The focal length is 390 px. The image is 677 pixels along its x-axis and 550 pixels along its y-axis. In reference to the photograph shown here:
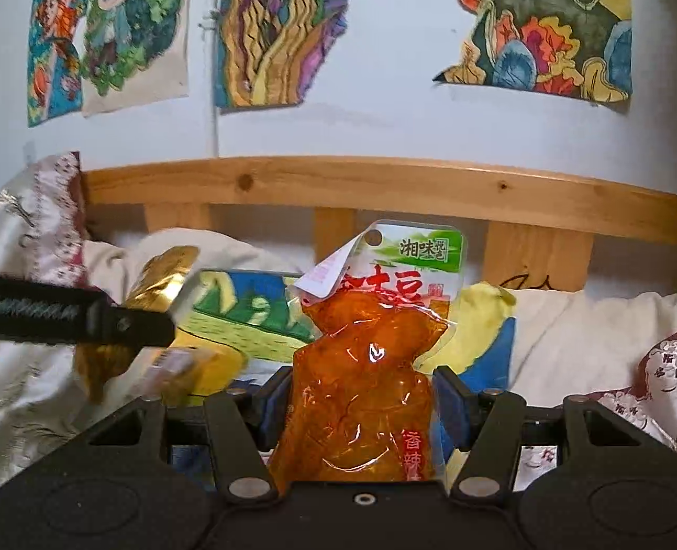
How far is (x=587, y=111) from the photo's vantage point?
1.165 feet

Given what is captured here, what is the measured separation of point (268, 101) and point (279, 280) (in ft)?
0.77

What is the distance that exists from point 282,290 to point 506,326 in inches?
9.30

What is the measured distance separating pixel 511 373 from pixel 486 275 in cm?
13.3

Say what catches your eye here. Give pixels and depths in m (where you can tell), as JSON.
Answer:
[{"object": "orange snack pouch", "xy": [361, 381], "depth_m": 0.131}, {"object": "wooden headboard rail", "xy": [361, 186], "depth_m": 0.406}, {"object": "gold pouch", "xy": [162, 280]}]

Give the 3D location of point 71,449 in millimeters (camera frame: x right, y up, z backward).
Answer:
(-53, -33, -58)

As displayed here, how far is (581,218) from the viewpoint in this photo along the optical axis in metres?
0.34

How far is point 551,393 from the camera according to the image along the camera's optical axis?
0.886ft

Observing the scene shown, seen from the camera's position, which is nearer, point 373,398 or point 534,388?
point 373,398

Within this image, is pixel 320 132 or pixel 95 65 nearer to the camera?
pixel 320 132

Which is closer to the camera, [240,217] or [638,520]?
[638,520]

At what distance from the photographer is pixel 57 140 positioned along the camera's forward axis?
61.0 cm

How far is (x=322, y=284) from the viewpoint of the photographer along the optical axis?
15.5 cm

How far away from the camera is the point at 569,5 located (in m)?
0.31

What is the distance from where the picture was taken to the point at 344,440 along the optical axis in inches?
4.69

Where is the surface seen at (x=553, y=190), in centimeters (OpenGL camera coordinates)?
(21.2, 8.5, -34.1)

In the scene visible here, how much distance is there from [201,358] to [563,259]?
386 millimetres

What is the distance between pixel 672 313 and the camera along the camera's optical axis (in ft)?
0.80
